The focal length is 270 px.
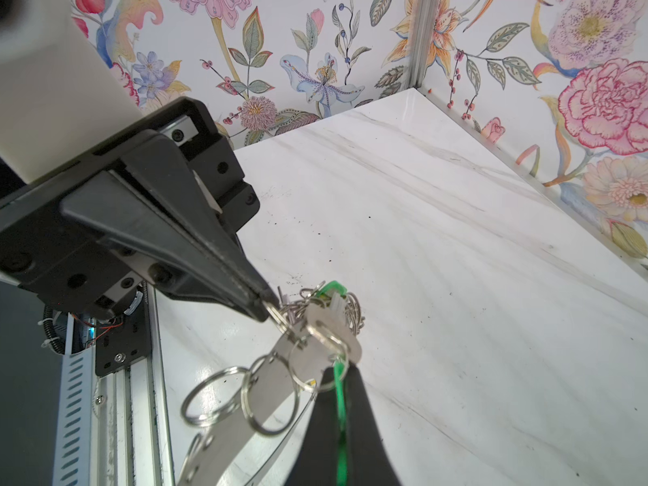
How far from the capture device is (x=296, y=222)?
51.6cm

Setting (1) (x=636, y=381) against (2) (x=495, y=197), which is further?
(2) (x=495, y=197)

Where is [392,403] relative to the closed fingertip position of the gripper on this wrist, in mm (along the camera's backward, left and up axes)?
(-258, -84, -146)

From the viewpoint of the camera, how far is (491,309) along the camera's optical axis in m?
0.40

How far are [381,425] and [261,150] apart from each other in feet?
1.79

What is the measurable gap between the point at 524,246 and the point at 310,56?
58.0 centimetres

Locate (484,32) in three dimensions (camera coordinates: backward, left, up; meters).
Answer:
(-0.528, -0.336, 0.411)

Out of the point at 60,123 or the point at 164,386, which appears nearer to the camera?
the point at 60,123

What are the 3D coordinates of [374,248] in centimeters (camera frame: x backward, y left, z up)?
(-47.2, -9.0, -0.8)

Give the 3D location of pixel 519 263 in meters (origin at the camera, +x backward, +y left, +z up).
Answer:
(-0.434, -0.325, -0.030)

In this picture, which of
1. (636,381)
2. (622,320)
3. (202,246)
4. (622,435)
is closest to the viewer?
(202,246)

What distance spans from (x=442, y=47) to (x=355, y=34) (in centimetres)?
22.1

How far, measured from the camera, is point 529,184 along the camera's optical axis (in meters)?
0.52

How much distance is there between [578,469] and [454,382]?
145 mm

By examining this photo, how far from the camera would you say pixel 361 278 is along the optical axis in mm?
446

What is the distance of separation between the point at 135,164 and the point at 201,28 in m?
0.54

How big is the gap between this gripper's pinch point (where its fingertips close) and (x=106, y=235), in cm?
9.7

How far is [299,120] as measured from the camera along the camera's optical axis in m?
0.72

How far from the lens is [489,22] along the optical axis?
50.9 centimetres

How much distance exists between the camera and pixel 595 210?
0.47m

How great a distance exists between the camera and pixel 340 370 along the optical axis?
90 mm

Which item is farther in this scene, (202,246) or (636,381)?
(636,381)

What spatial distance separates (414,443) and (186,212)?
365 millimetres

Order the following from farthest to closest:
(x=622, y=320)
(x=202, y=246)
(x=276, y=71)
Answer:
1. (x=276, y=71)
2. (x=622, y=320)
3. (x=202, y=246)

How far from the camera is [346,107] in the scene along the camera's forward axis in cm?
74.6

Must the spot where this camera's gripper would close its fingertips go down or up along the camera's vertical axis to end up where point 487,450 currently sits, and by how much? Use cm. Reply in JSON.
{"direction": "down", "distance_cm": 18.2}

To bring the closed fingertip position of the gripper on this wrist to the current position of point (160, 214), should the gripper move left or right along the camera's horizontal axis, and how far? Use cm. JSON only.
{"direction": "left", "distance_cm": 6.4}
